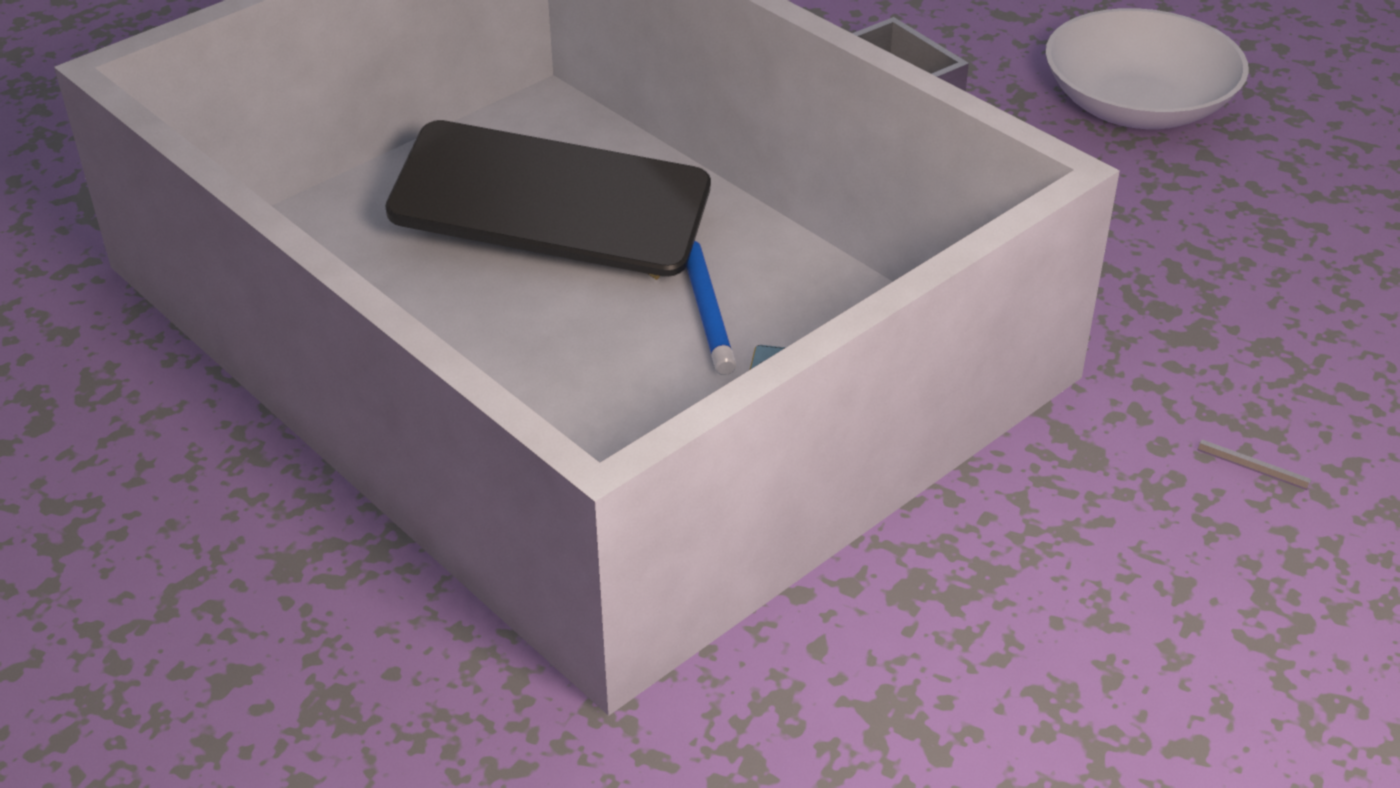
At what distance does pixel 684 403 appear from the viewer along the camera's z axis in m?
0.835

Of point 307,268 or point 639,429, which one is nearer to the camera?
point 307,268

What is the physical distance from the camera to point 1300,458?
0.809 m

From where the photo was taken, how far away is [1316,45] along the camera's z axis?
3.556 ft

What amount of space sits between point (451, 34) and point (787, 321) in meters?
0.267

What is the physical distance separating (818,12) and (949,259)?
43.4 centimetres

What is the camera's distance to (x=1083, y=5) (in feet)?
3.682

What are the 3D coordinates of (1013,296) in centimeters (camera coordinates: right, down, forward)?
(13.5, -4.2, 76.2)

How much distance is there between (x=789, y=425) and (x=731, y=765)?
13.3 cm

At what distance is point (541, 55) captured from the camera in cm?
104.2

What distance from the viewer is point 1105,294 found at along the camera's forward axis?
2.955ft

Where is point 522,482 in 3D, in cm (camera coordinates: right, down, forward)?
(-6.6, 3.3, 66.0)

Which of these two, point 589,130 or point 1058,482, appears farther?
point 589,130

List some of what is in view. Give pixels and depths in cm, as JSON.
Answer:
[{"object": "phone", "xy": [550, 197], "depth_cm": 91.9}]

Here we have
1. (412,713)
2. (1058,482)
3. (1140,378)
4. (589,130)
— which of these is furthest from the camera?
(589,130)

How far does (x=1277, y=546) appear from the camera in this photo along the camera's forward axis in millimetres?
768

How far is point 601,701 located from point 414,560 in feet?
0.386

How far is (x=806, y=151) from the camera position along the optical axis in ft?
2.981
